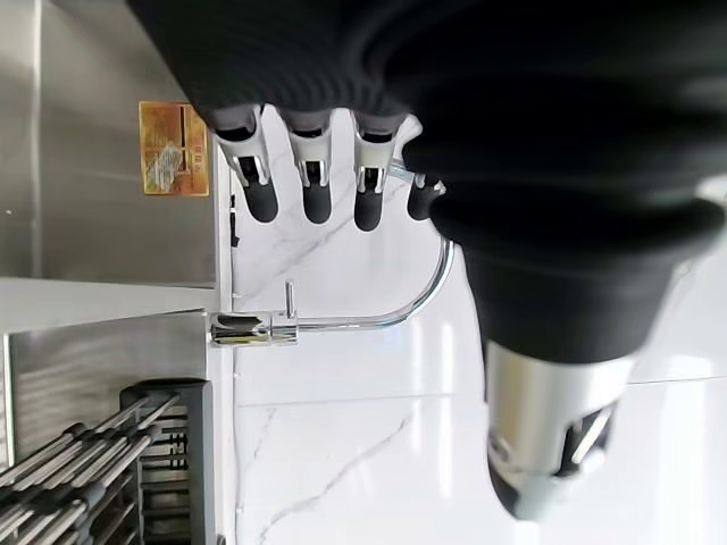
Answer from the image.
(1) Tell me the distance between the camera and pixel 492,453. Use m. Just the number.
Solution: 0.075
(2) What's the difference between how far pixel 667,359 is and how far pixel 170,233 is from the camera (m)? Just the number.
Solution: 0.232
(3) i need the depth for pixel 468,332
Use m. Just the number.
Solution: 0.612
(4) What's the depth to pixel 637,378 (m)? Just the number.
Solution: 0.645
(5) What's the depth of pixel 218,421 in this frame (m)? Just the number.
Solution: 0.442
(6) Guess how far pixel 276,504 is from the lens. Use m. Just the number.
Solution: 0.556
(7) Distance between pixel 637,378 and pixel 276,504 please
Use m. Just the number.
Solution: 0.676
(8) How far is pixel 492,453 to pixel 170,233 (m)? Just the number.
Solution: 0.450
